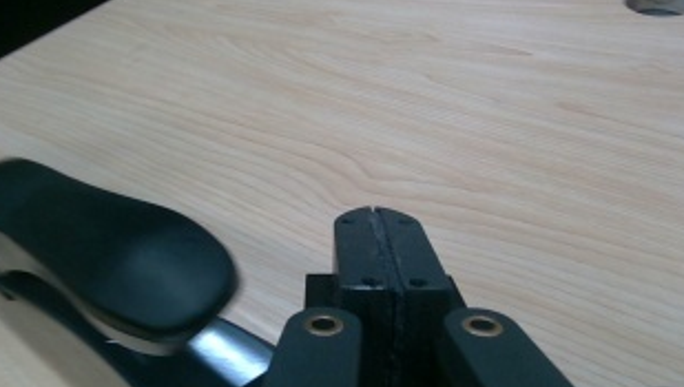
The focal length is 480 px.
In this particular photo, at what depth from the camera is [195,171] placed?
1.014ft

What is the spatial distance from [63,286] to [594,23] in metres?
0.387

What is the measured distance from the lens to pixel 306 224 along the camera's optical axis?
10.24 inches

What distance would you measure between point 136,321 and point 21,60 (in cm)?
50.5

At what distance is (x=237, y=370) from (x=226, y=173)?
0.480ft

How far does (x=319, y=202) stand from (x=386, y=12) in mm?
237

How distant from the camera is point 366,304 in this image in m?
0.065

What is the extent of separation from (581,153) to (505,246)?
81 mm

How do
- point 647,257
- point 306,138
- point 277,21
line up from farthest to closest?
point 277,21 → point 306,138 → point 647,257

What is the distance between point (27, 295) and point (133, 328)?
0.174 meters

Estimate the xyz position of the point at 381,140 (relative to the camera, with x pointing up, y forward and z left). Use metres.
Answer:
(0.033, 0.302, -0.025)

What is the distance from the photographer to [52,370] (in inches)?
8.48

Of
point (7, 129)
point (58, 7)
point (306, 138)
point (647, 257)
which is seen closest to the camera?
point (647, 257)

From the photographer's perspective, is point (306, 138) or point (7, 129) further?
point (7, 129)

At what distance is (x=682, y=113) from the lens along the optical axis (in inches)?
11.00

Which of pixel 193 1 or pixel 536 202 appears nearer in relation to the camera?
pixel 536 202

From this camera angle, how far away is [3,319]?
24.2cm

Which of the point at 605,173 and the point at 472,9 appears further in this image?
the point at 472,9

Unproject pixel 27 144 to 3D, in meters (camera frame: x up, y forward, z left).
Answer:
(0.037, 0.366, 0.243)

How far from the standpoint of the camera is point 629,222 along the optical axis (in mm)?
229

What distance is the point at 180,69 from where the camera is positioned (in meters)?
0.416

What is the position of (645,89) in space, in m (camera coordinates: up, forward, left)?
(0.063, 0.300, -0.185)

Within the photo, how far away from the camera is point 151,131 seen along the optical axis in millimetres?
352
